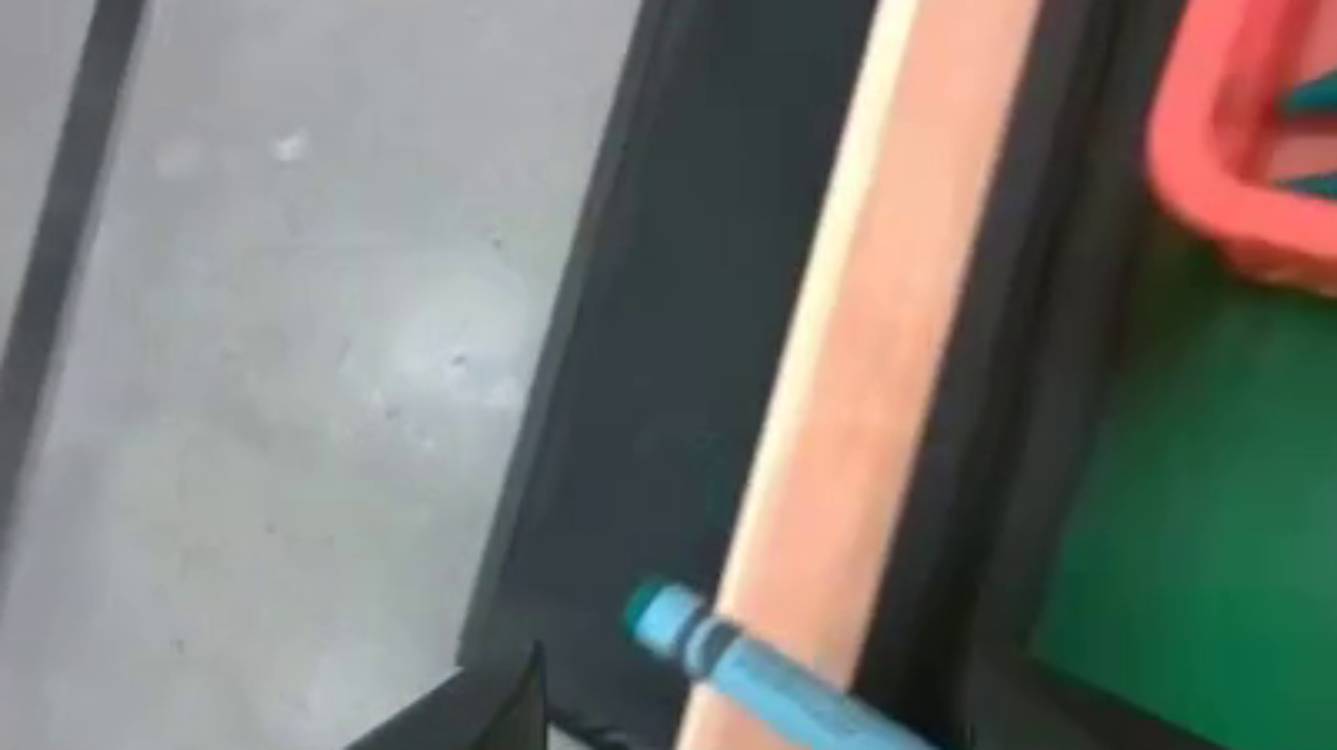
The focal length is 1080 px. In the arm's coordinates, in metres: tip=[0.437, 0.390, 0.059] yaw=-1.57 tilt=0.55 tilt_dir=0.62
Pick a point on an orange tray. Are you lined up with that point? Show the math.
Orange tray: at (1321, 211)
Spot straight below the gripper: (817, 675)
Offset right in the image ≈ 0.050 m
Offset up in the image ≈ 0.042 m
Image right, in the arm's axes = (cos(yaw), sin(yaw)) = (cos(-1.57), sin(-1.57)) = (0.001, -1.000)
Image up, in the arm's axes = (-sin(yaw), cos(yaw)) = (1.000, 0.001)
Move = offset right × image right + offset up × image up = 0.050 × (0.001, -1.000) + 0.042 × (1.000, 0.001) = (0.042, -0.050) m
New position = tip + move = (0.437, 0.390) + (0.042, -0.050) = (0.479, 0.340) m
Length of the move = √(0.042² + (-0.050)²) = 0.065 m
Lined up (within 0.02 m)? 0.065 ≥ 0.02, so no
